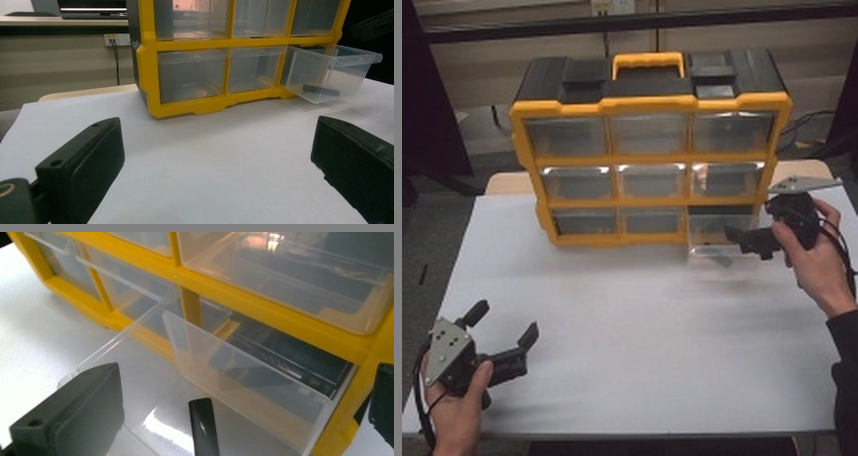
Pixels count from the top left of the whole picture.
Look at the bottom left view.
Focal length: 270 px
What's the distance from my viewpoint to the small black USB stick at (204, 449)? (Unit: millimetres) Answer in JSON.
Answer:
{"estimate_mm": 180}
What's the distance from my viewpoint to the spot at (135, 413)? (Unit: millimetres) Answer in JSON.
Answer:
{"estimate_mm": 239}
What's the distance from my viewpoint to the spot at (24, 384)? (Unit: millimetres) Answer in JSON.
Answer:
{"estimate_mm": 278}
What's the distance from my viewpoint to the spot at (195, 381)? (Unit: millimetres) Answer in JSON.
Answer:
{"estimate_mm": 231}
